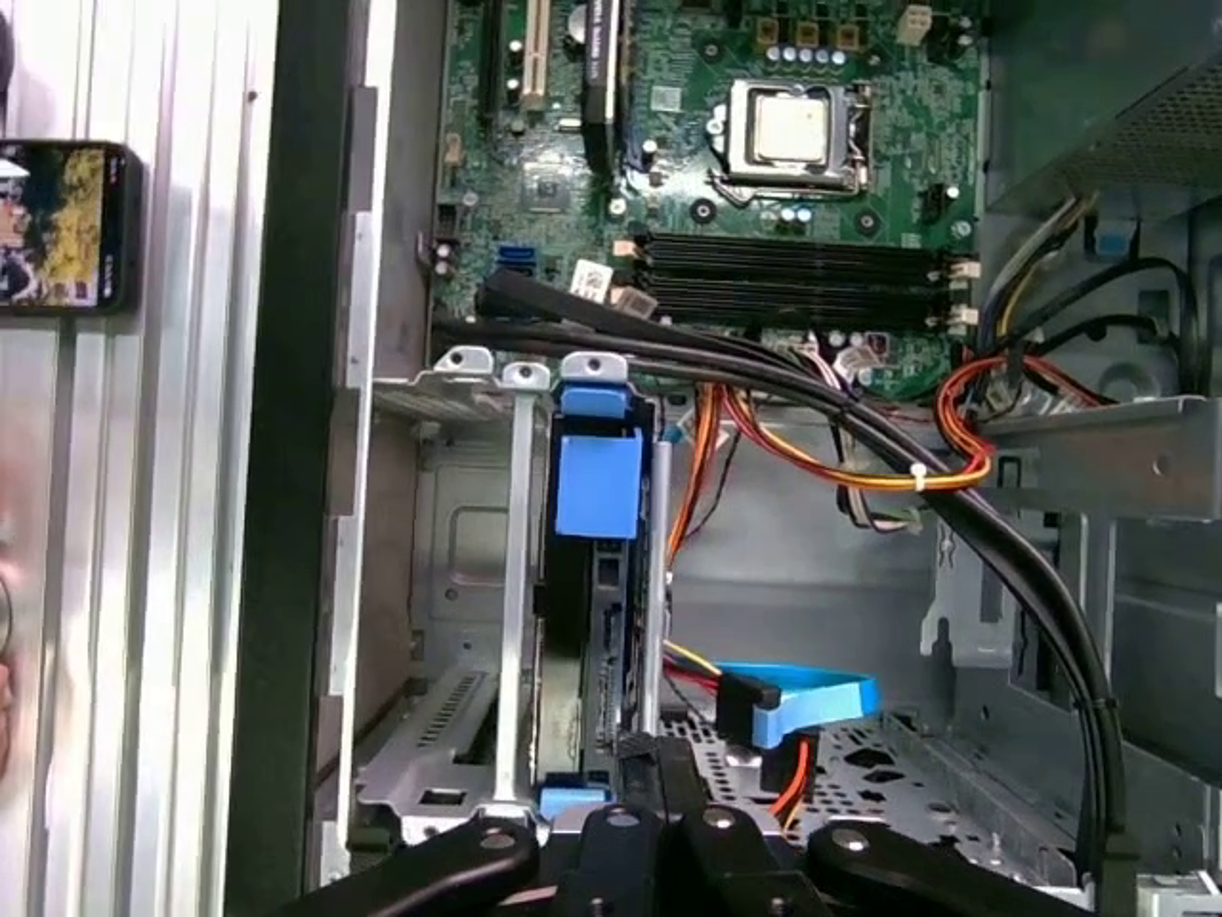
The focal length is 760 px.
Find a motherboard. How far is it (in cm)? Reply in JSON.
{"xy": [766, 161], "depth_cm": 34.0}
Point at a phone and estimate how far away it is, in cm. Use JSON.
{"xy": [69, 191], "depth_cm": 34.2}
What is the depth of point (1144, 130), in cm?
27.1
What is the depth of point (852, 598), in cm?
35.7
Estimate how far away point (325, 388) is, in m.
0.18
